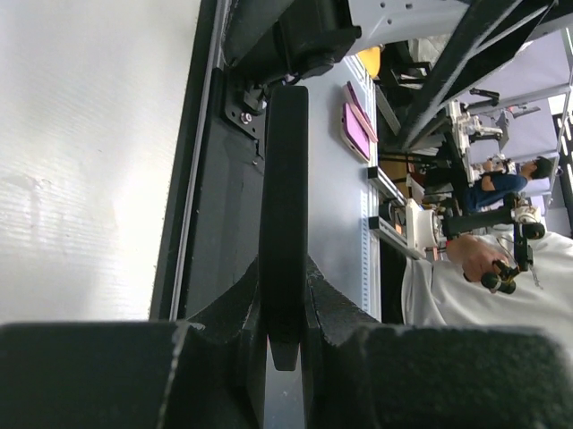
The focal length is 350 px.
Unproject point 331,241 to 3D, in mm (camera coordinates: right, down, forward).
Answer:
(77, 39, 630)

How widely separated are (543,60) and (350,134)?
3.892 metres

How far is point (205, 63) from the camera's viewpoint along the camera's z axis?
1.319 ft

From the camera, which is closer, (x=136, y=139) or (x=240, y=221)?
(x=136, y=139)

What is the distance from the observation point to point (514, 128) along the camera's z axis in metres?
3.763

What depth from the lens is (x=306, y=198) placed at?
3.70 inches

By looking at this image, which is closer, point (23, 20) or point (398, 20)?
point (23, 20)

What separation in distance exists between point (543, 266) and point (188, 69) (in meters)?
1.031

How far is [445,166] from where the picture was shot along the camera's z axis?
3333mm

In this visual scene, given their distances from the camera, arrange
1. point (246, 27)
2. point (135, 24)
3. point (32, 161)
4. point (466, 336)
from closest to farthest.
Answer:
1. point (466, 336)
2. point (246, 27)
3. point (32, 161)
4. point (135, 24)

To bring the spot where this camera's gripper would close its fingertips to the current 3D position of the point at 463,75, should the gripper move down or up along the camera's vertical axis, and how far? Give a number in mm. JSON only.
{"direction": "up", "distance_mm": 80}

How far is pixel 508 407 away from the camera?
0.029 metres

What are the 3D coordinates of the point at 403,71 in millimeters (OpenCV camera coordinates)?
(629, -817, 1913)

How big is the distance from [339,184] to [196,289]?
16.33 inches

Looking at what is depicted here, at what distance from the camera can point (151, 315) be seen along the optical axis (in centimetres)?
30.4

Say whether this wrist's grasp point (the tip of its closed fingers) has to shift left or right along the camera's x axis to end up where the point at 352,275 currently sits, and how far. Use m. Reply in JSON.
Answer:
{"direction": "right", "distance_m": 0.128}

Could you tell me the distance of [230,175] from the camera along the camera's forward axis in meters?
0.410

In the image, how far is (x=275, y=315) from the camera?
0.307 feet

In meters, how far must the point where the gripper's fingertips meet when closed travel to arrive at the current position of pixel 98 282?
0.188

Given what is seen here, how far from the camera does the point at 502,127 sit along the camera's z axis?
11.740 ft

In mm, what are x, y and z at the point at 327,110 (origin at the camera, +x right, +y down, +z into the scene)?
(75, -212, 678)

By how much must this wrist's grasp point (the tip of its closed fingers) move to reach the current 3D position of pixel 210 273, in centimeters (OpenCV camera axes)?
(-7.9, 3.9, 21.6)

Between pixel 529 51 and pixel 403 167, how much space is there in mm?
1635

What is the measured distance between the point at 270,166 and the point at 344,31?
0.329 meters

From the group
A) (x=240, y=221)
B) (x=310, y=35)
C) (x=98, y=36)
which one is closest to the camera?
(x=98, y=36)

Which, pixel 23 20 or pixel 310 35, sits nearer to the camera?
pixel 23 20

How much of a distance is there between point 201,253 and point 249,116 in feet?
0.617
